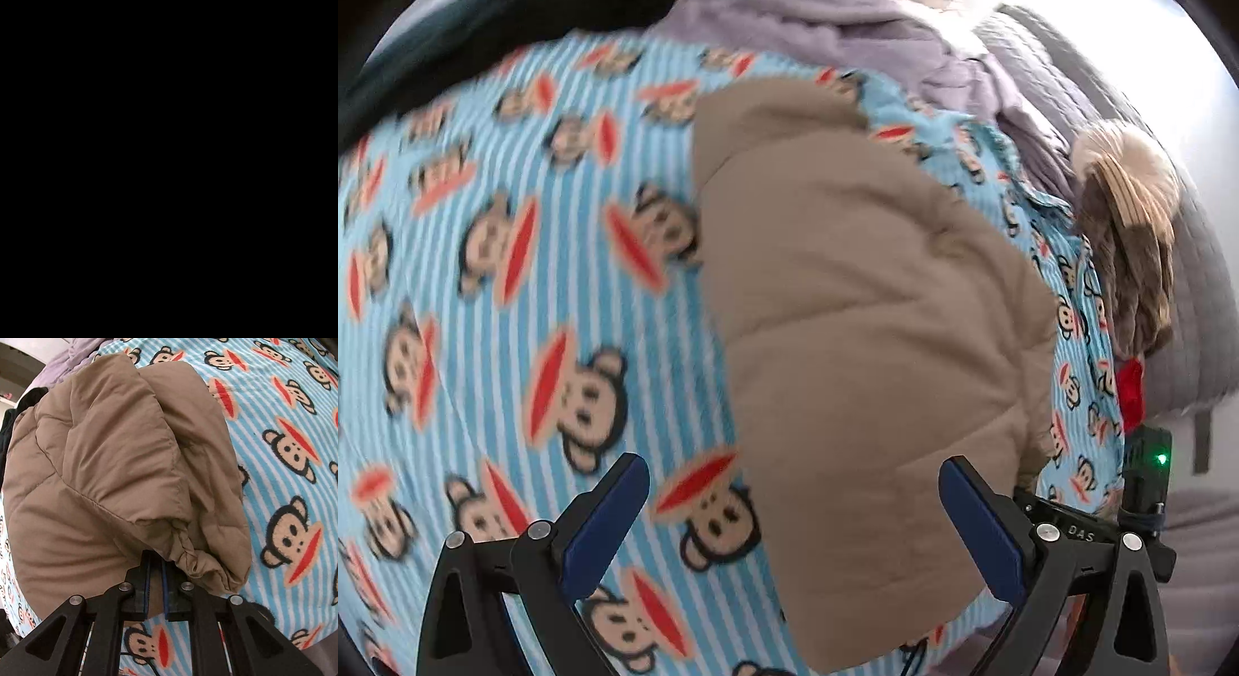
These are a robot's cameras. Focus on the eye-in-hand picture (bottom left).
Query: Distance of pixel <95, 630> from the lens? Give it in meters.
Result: 0.045
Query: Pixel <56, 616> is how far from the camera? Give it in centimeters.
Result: 4.7
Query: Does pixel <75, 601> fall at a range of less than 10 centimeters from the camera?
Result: yes
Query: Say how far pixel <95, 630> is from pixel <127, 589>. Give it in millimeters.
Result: 30
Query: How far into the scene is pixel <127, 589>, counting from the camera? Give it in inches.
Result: 2.9
